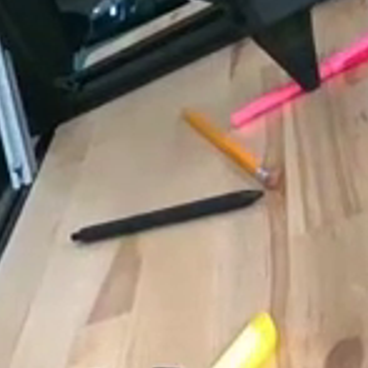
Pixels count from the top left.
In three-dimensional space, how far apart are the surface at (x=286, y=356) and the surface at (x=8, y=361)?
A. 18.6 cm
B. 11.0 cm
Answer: A. 18.6 cm
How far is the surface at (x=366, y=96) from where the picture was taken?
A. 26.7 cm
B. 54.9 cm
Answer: B. 54.9 cm
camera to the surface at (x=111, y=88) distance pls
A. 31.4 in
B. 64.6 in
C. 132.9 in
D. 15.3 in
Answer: A. 31.4 in
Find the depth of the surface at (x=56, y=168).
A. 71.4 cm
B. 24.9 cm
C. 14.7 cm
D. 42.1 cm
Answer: A. 71.4 cm
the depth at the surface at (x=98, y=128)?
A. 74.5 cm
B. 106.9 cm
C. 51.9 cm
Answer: A. 74.5 cm
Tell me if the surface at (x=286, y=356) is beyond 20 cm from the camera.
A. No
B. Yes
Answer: B. Yes
